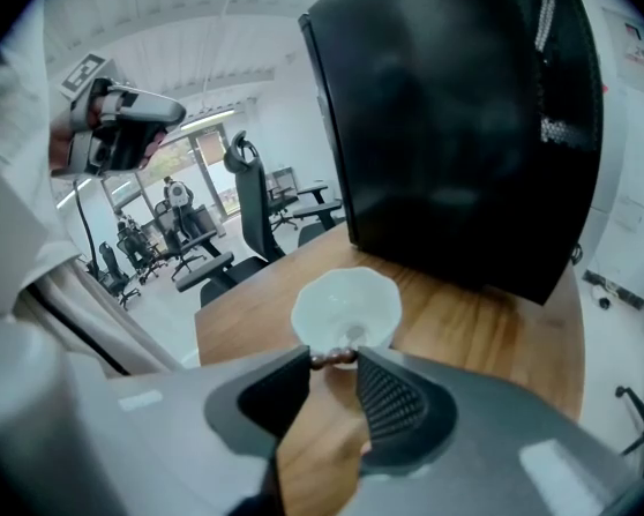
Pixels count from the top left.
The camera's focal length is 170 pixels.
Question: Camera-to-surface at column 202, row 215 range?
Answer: 311 cm.

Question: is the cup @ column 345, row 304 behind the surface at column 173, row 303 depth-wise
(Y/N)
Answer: N.

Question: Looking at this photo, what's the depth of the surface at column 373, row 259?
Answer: 35 cm.

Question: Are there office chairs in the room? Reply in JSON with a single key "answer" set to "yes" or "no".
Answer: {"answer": "yes"}

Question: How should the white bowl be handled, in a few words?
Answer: Gently, by its rim

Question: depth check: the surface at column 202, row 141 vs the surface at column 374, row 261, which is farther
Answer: The surface at column 202, row 141.

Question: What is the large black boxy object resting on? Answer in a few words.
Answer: The wooden table

